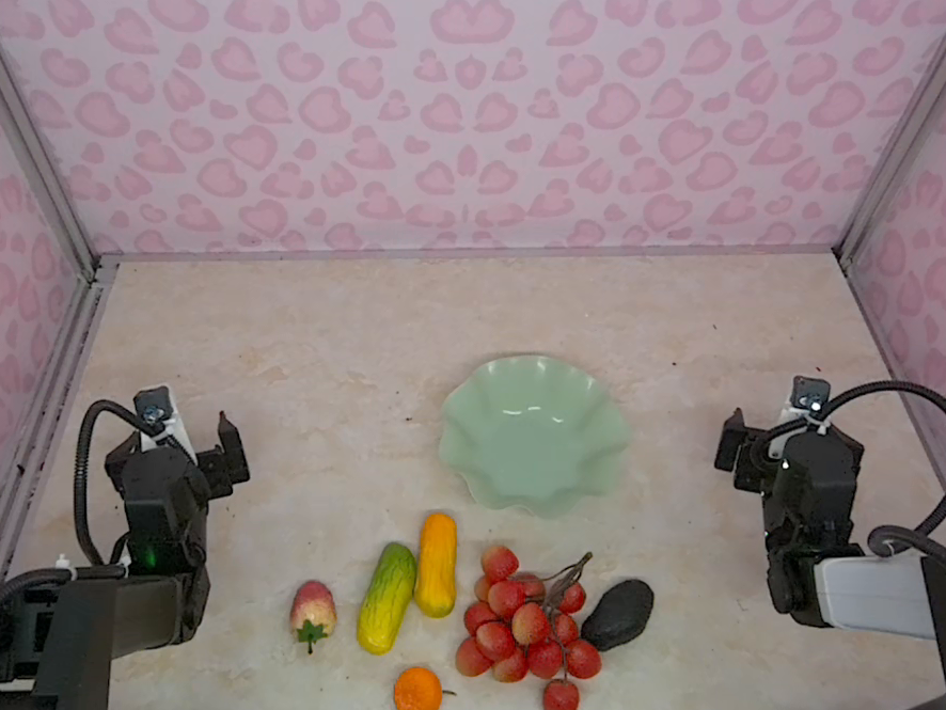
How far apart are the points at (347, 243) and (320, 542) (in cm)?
50.2
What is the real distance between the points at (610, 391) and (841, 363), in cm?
33.3
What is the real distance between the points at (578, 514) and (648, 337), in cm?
30.1
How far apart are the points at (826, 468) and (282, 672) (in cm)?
57.9
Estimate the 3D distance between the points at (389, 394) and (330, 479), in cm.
14.6
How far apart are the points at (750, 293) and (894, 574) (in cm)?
66.1
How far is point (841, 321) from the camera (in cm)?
115.7
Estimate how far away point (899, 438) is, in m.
1.04
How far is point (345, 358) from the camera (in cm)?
111.1
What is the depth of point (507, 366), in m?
1.03
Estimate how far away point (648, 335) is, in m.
1.14
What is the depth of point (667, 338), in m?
1.13
